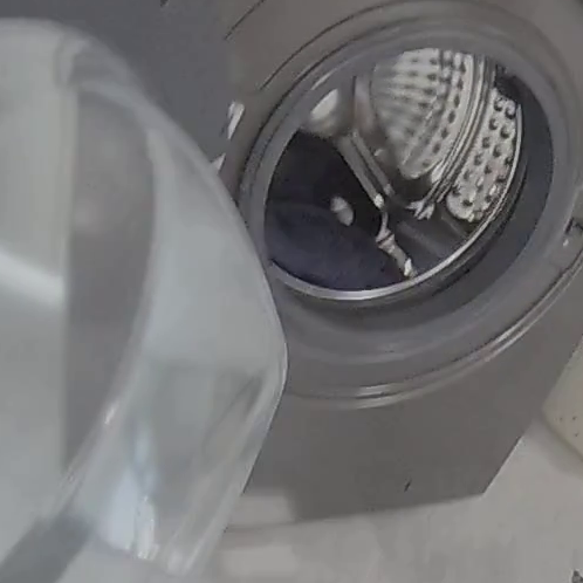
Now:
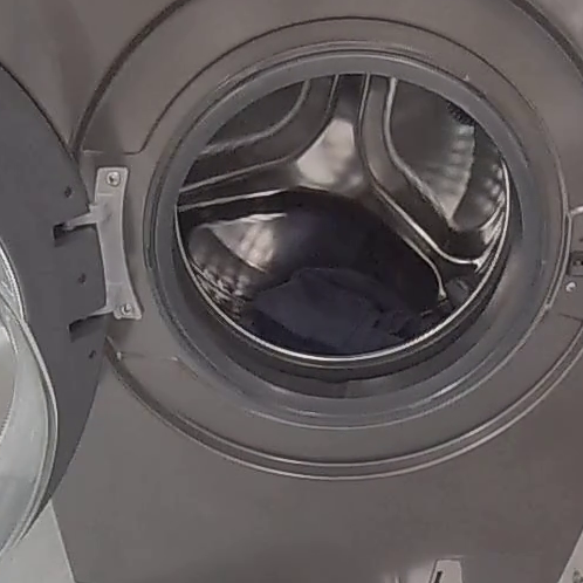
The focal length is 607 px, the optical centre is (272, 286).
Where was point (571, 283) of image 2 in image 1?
[566, 241]
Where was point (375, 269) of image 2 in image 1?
[329, 205]
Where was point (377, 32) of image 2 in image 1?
[493, 18]
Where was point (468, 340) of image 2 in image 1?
[465, 283]
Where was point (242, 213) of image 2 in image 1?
hidden
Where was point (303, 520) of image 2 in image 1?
[311, 444]
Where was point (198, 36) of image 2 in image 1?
out of view
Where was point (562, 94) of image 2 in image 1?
out of view
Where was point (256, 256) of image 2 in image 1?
hidden
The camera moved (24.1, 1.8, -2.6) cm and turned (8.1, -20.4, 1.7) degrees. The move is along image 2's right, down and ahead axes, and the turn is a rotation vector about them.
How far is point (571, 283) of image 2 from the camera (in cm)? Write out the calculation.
In image 1: (566, 241)
Lens distortion: too large to triangulate
Depth ≈ 47.8 cm
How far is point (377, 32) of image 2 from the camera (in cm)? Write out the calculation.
In image 1: (493, 18)
Lens distortion: too large to triangulate
Depth ≈ 40.2 cm
